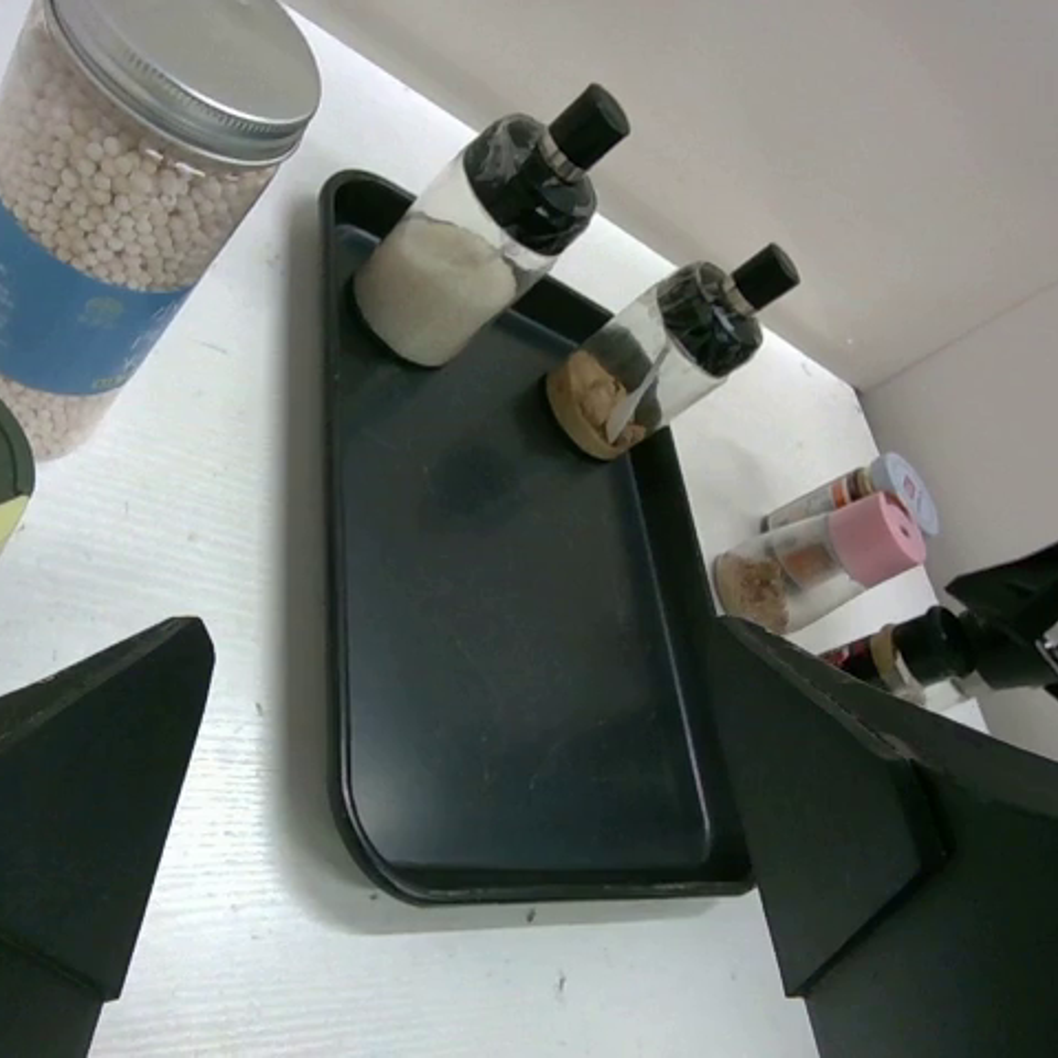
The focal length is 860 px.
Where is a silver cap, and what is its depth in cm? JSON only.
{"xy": [221, 76], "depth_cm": 18.1}
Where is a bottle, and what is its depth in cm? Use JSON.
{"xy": [510, 203], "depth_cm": 35.0}
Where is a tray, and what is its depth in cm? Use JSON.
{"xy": [525, 748], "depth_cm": 36.0}
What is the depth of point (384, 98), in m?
0.52
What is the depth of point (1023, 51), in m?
0.59
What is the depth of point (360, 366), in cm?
39.6
